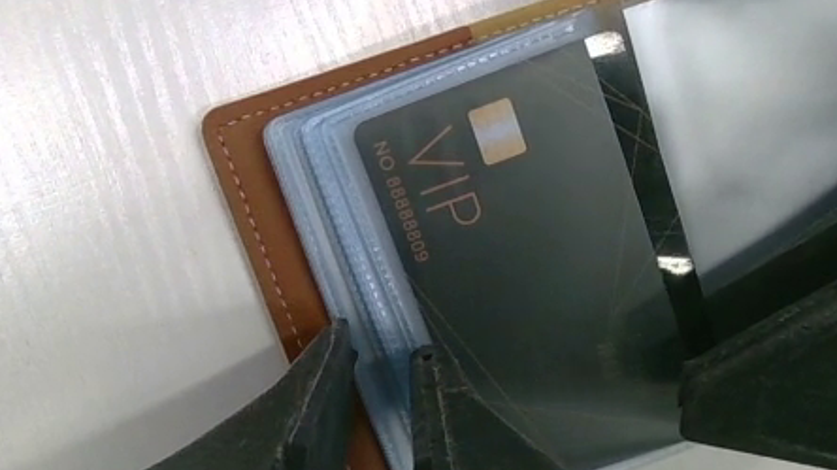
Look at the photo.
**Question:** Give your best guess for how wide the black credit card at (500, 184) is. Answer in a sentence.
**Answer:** To grasp the black credit card at (500, 184), the gripper must open about 4.9 cm.

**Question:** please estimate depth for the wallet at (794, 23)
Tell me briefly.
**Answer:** The wallet at (794, 23) is at a depth of 14.9 cm.

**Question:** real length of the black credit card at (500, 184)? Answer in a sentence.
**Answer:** In the real world, the longest dimension of the black credit card at (500, 184) is about 8.6 cm.

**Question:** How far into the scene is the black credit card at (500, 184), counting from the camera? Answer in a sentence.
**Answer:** From the lens, the black credit card at (500, 184) is about 14.7 cm away.

